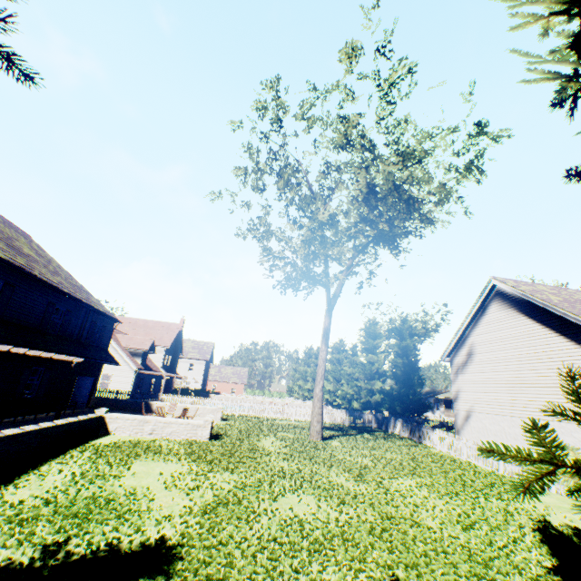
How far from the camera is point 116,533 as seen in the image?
20.5 ft

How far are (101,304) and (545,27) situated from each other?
1079 inches

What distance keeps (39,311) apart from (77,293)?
378 centimetres

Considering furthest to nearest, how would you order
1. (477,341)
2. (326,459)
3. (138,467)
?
(477,341) > (326,459) > (138,467)

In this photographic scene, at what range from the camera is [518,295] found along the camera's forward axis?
1565 centimetres

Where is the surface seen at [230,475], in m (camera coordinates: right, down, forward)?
(-2.05, 6.26, 9.85)

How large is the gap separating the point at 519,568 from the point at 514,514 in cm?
351

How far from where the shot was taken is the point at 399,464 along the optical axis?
13297 millimetres

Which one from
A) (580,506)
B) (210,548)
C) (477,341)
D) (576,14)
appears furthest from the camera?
(477,341)

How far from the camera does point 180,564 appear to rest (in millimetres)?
5555

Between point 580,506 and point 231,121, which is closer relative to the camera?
point 580,506

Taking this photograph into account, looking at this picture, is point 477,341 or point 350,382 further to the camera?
point 350,382

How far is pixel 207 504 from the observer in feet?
25.1

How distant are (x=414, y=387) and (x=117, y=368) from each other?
31613mm

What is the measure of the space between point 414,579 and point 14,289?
18.6 metres

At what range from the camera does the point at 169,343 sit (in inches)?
1654

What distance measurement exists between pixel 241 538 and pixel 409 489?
644 centimetres

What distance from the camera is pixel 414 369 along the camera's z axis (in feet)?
106

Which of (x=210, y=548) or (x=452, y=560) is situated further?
(x=452, y=560)

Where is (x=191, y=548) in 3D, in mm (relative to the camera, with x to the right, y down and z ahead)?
(-2037, 5293, 5953)

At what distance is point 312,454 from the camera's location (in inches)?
528

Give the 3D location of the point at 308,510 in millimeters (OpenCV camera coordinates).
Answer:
(483, 6012, 7934)

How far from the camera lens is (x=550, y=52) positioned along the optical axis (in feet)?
9.21
